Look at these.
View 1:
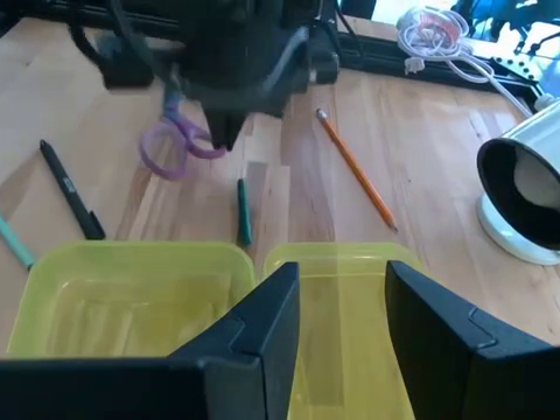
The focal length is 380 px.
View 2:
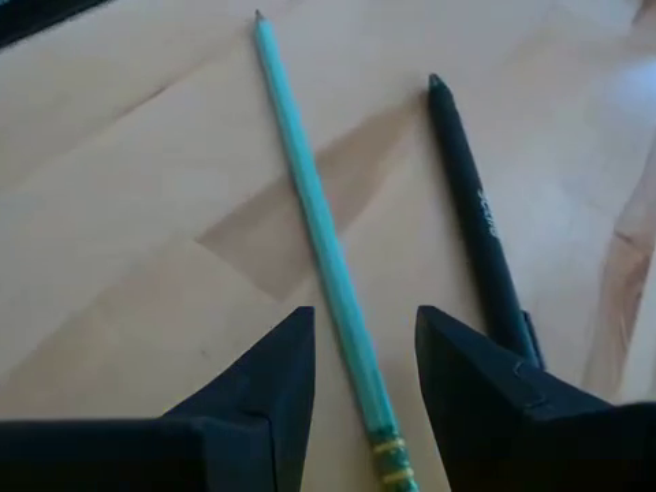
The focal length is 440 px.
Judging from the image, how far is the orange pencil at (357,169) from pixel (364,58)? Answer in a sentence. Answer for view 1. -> A straight line from the orange pencil at (357,169) to pixel (364,58) would be 22.6 centimetres long.
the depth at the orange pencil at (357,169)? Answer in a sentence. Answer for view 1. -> From the look of it, the orange pencil at (357,169) is 40.0 centimetres from the camera.
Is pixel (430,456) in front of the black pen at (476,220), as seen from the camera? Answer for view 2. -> yep
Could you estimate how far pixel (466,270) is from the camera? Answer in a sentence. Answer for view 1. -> Pixel (466,270) lies at roughly 33.7 centimetres from the camera.
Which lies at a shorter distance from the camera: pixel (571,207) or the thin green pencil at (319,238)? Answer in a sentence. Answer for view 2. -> Of the two, pixel (571,207) and the thin green pencil at (319,238), the one nearest the camera is the thin green pencil at (319,238).
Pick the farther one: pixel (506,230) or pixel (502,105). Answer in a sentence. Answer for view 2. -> Depth comparison of pixel (506,230) and pixel (502,105): the farther is pixel (502,105).
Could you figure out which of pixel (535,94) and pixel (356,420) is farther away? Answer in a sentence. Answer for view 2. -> Out of pixel (535,94) and pixel (356,420), the one further from the camera is pixel (535,94).
